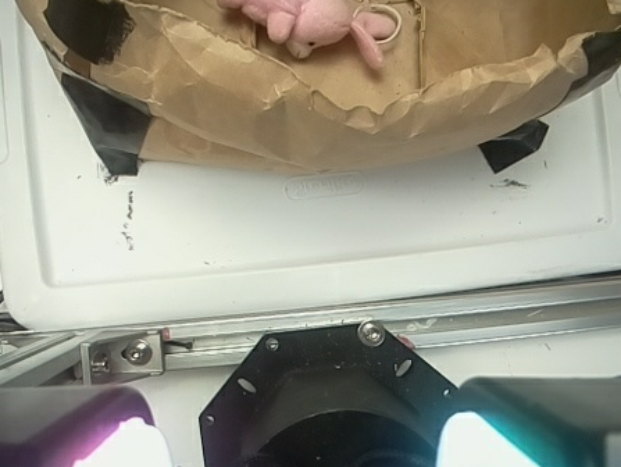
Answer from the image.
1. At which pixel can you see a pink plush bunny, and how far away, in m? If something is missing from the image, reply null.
[299, 6], 0.261 meters
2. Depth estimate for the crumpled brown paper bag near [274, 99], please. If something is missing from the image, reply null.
Roughly 0.161 meters.
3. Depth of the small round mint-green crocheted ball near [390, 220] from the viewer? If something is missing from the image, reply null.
null
